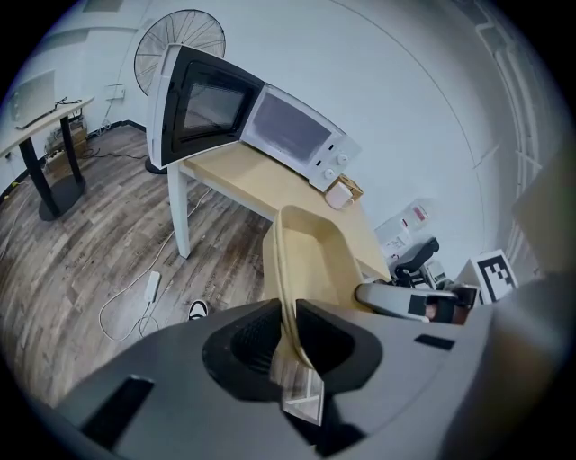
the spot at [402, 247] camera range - 1.449 m.
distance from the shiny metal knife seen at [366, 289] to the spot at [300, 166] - Not in frame.
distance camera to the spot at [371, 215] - 1.557 m.
